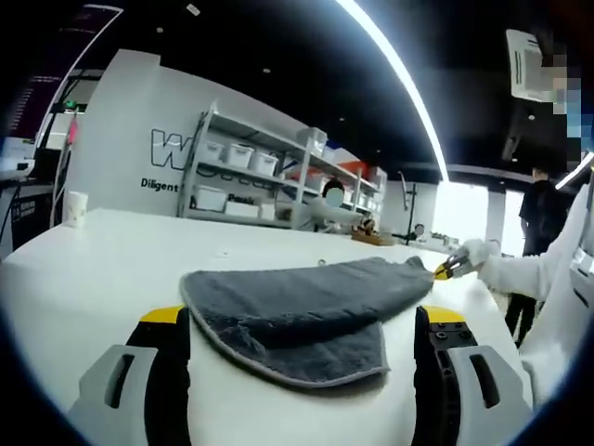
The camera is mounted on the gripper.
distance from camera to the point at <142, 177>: 180.0cm
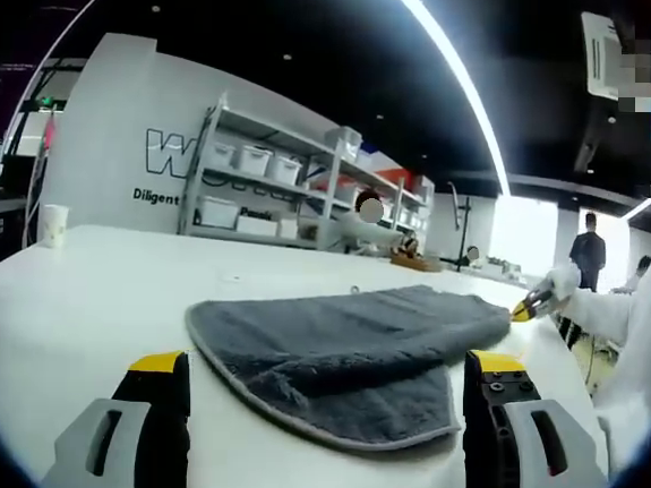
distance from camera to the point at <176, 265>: 41.4cm
